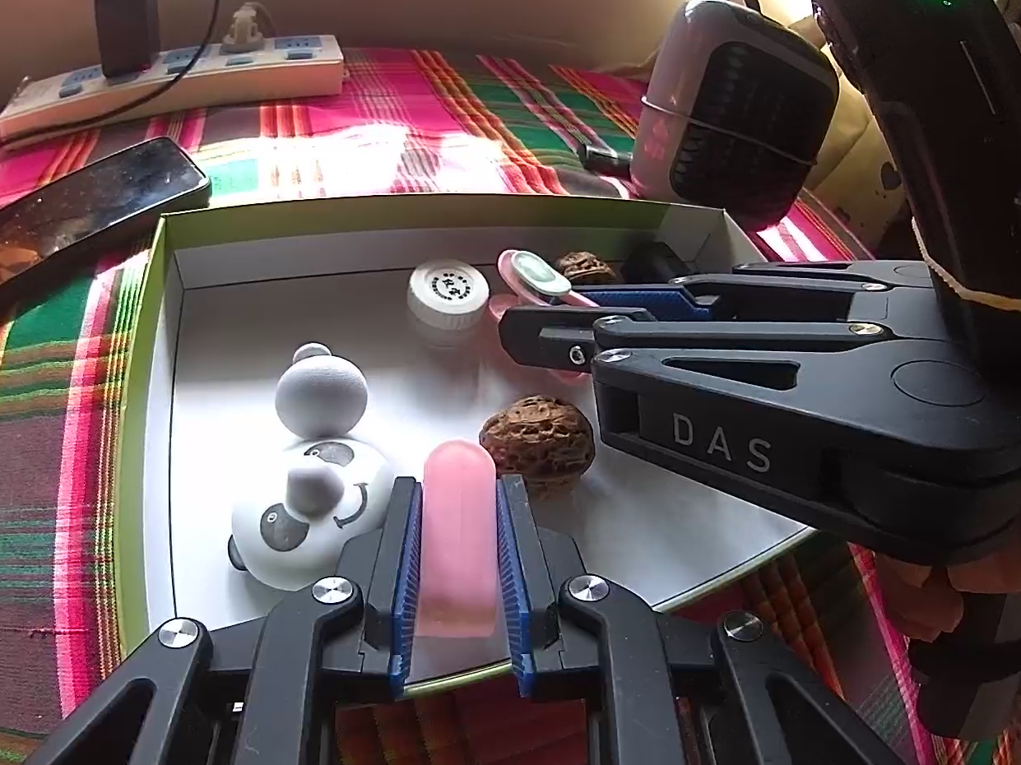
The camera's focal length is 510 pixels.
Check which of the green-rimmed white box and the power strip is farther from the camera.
the power strip
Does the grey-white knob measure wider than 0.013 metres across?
yes
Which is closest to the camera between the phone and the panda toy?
the panda toy
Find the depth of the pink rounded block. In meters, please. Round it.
0.11 metres
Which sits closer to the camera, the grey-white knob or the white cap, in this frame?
the grey-white knob
